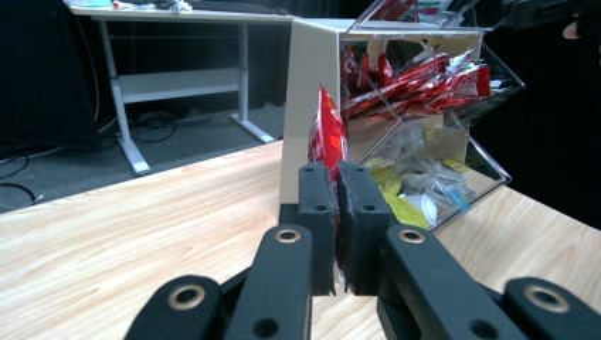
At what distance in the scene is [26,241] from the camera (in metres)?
0.34

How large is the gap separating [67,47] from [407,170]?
4.707 ft

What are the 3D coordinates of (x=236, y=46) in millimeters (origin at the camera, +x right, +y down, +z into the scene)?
(-432, -830, 2046)

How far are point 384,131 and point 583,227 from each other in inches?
17.99

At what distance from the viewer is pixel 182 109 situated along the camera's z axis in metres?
2.21

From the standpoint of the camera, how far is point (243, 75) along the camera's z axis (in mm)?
1957

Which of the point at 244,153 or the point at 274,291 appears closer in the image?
the point at 274,291

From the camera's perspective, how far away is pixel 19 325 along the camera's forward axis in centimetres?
27.0

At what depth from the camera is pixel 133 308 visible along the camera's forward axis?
0.29 m

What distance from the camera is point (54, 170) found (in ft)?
4.87

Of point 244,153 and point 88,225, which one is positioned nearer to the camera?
point 88,225

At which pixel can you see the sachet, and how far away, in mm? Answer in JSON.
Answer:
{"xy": [328, 135], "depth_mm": 141}

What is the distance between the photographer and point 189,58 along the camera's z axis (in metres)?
1.92

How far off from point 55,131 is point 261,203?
144.6 centimetres

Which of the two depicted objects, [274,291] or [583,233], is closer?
[274,291]

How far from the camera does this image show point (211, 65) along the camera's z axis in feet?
6.62

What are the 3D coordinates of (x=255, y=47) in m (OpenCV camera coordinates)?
(-0.325, -0.891, 2.221)

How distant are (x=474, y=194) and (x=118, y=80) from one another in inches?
66.76
